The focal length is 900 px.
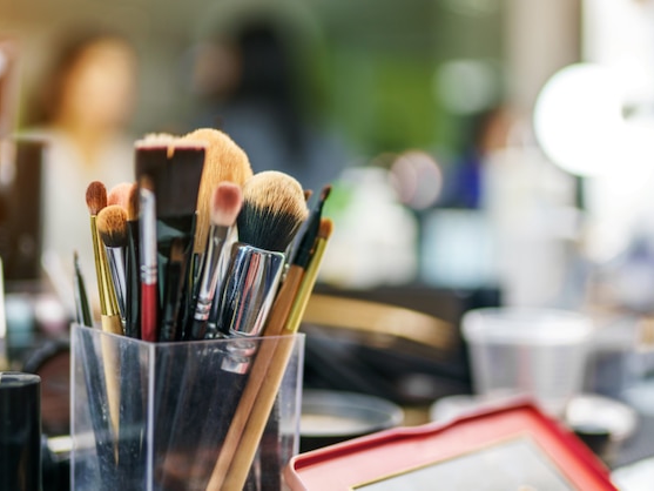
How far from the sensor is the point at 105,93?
2.48 meters

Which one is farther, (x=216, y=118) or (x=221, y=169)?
(x=216, y=118)

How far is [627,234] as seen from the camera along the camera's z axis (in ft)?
4.42

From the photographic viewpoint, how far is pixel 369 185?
205 cm

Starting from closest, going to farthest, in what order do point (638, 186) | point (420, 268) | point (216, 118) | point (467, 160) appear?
1. point (216, 118)
2. point (638, 186)
3. point (420, 268)
4. point (467, 160)

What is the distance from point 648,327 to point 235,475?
0.72 meters

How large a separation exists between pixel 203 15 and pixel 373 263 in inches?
146

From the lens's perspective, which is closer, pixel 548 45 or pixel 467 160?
pixel 548 45

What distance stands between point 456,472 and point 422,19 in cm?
513

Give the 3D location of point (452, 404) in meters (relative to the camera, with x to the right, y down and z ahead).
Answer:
(0.11, 0.13, 0.75)

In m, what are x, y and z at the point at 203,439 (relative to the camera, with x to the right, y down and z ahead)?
(-0.05, 0.08, 0.38)

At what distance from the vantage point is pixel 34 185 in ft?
2.53

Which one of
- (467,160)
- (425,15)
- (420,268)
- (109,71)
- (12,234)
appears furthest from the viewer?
(425,15)

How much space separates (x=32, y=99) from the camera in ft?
11.5

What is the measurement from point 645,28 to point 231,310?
1.29m

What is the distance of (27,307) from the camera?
0.75 metres

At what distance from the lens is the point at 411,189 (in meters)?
2.79

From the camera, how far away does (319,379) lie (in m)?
0.75

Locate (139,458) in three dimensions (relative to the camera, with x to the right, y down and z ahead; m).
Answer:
(-0.08, 0.09, 0.38)

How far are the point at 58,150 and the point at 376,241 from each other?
0.81 m

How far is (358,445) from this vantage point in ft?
1.40

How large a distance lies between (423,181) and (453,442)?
248 centimetres

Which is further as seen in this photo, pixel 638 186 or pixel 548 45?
pixel 548 45
